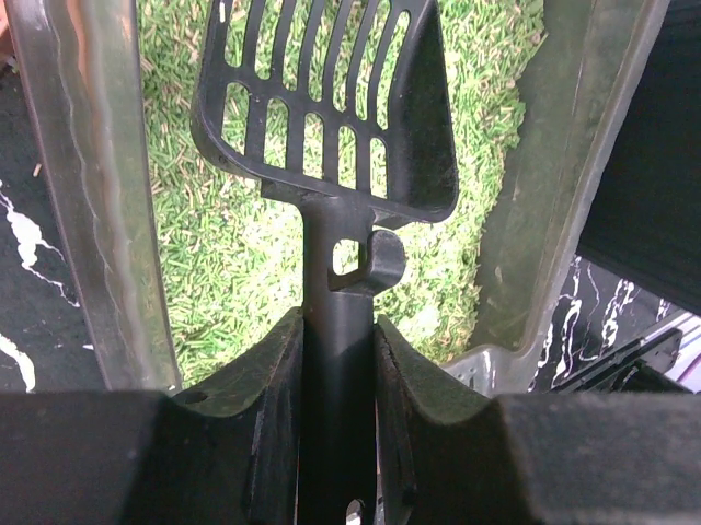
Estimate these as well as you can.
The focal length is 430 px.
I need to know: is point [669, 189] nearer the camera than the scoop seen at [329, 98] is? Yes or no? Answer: no
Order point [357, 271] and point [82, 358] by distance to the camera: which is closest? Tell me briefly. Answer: Looking at point [357, 271] and point [82, 358], the camera sits closer to point [357, 271].
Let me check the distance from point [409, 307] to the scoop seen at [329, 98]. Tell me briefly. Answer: distance from point [409, 307] to the scoop seen at [329, 98] is roughly 155 mm
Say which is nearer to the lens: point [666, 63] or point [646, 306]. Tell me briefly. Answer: Comparing how far point [666, 63] and point [646, 306] are from the camera, the nearer is point [666, 63].
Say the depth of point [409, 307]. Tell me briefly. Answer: From the viewpoint of this photo, point [409, 307] is 283 mm away.
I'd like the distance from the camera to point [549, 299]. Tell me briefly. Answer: Along the camera's viewing axis, point [549, 299] is 260 mm out.
